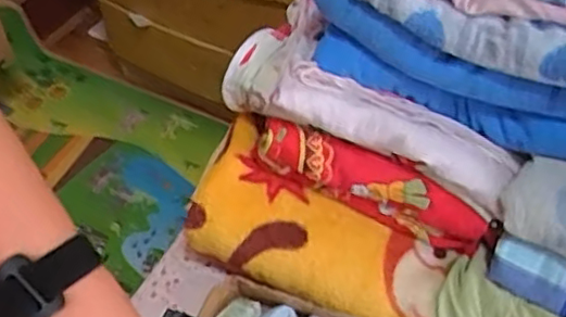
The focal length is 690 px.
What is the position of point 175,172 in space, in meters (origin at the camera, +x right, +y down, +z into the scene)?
(-0.227, 0.029, 1.489)

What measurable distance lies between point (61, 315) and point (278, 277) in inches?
16.64

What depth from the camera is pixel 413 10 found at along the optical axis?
0.636m

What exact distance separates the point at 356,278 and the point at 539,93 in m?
0.274

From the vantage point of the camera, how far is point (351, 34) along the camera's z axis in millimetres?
715

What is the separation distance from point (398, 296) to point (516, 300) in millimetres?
129

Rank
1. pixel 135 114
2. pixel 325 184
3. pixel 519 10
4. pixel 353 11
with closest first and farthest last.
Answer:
pixel 519 10, pixel 353 11, pixel 325 184, pixel 135 114

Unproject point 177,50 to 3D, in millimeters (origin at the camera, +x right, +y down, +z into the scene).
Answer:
(-213, -219, 1435)

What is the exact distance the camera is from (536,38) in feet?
2.034

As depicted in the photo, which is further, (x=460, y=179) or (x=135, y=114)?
(x=135, y=114)

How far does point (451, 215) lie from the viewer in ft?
2.412

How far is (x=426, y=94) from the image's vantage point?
0.719 metres

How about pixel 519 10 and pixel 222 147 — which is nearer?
pixel 519 10

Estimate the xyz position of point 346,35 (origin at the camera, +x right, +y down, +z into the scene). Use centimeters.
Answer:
(6.6, -12.8, 72.4)

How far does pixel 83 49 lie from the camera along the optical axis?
175.6 cm

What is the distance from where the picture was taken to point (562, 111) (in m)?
0.657

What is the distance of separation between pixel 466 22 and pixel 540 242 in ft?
0.777

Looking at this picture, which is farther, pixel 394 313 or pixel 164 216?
pixel 164 216

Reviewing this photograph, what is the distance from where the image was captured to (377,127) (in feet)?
2.294

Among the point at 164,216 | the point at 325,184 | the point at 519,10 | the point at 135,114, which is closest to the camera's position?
the point at 519,10

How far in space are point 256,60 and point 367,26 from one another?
0.151 m

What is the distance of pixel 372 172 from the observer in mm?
744

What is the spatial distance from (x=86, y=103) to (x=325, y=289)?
1031 mm
